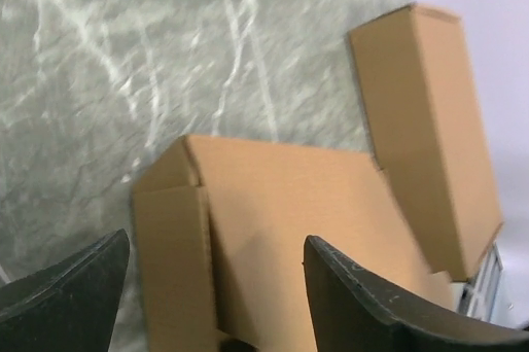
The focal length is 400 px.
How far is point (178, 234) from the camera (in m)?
0.170
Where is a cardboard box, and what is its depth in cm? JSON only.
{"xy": [413, 66], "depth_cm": 35.9}
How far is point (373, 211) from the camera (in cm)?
25.5
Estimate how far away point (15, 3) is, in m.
0.172
